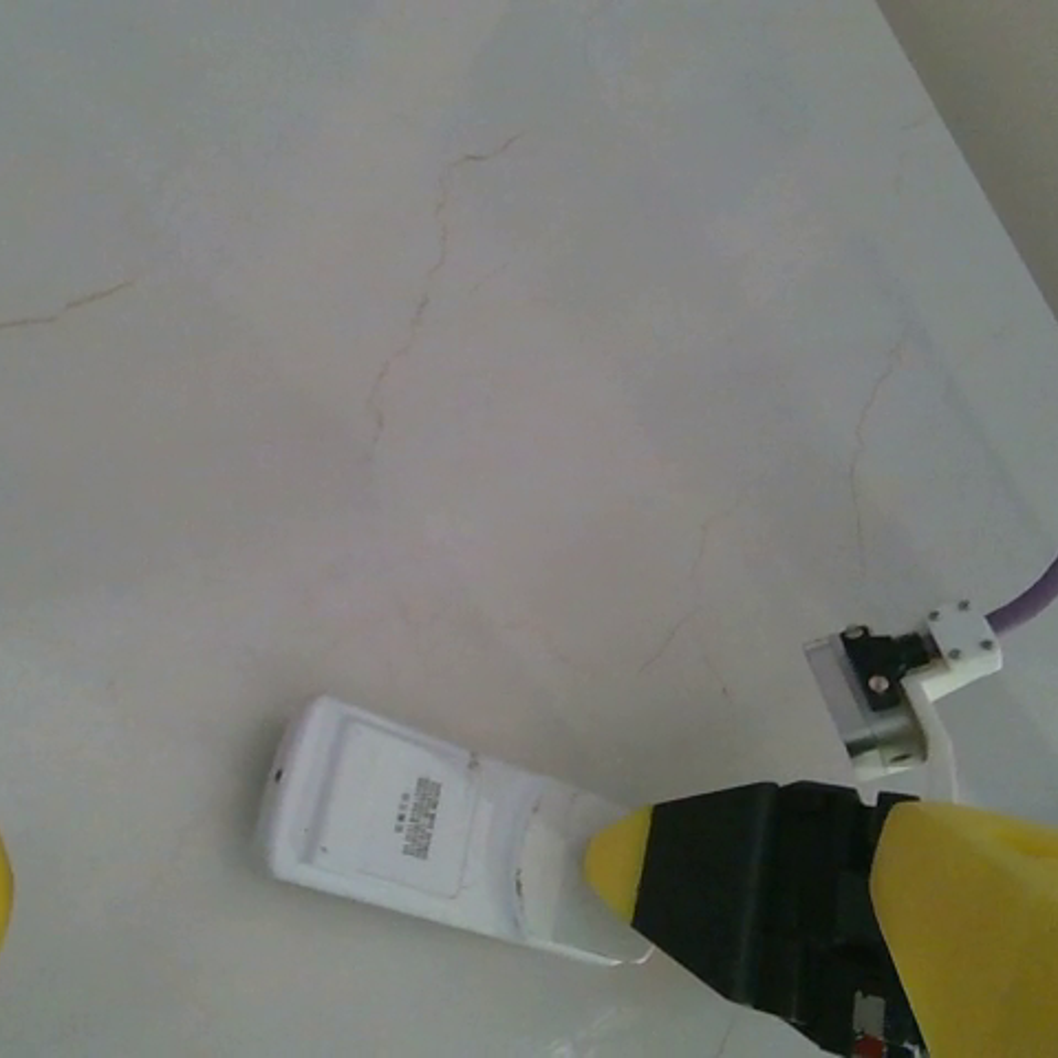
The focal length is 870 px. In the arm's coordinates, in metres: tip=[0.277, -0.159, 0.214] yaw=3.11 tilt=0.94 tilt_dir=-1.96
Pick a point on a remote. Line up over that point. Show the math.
Remote: pixel (404, 816)
Where the gripper would land: (159, 885)
Gap right in the picture: about 0.073 m
Gap up in the picture: about 0.021 m
Picture right, in the arm's axes = (cos(yaw), sin(yaw)) = (cos(3.11), sin(3.11)) = (-1.000, 0.032)
Picture up, in the arm's axes = (-sin(yaw), cos(yaw)) = (-0.032, -1.000)
Move = gap right * picture right + gap up * picture up = 0.073 * (-1.000, 0.032) + 0.021 * (-0.032, -1.000) = (-0.074, -0.019) m
New position = tip + move = (0.277, -0.159) + (-0.074, -0.019) = (0.203, -0.178) m
Distance to move = sqrt((-0.074)^2 + (-0.019)^2) = 0.076 m
Lined up to begin with (within 0.02 m)? 0.076 >= 0.02, so no
